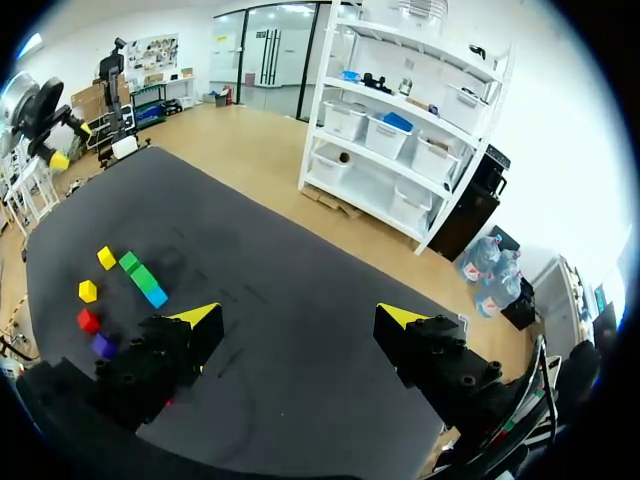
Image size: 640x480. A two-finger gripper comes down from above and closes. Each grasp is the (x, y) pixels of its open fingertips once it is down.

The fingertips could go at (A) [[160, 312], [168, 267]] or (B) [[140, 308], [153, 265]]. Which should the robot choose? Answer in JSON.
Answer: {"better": "B", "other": "slips"}

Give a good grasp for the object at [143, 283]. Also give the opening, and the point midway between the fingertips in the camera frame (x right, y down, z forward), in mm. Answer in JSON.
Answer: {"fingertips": [[139, 297], [161, 277]], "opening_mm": 53, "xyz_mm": [-251, 90, 266]}

